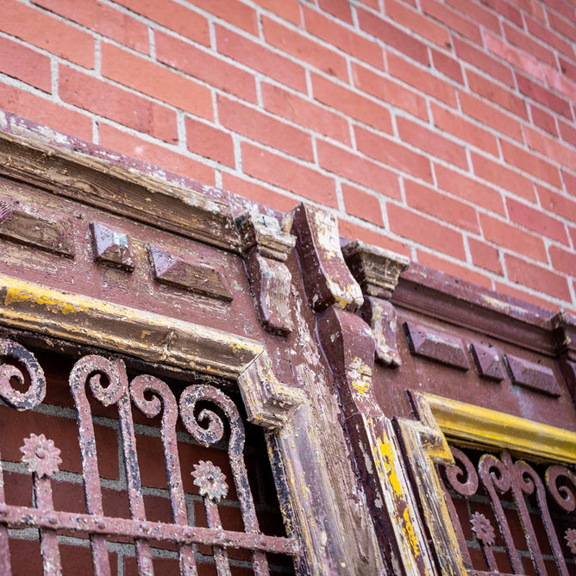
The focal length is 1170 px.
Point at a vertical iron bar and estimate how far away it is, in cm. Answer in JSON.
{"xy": [87, 436], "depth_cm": 133.6}
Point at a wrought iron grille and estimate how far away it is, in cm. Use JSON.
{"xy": [92, 467], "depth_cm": 131.8}
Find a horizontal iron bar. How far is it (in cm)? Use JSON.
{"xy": [122, 528], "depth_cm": 129.3}
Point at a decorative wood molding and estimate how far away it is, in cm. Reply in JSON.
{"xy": [93, 178], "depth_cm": 150.2}
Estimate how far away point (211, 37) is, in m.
1.960
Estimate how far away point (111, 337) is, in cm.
140.1
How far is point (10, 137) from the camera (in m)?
1.433
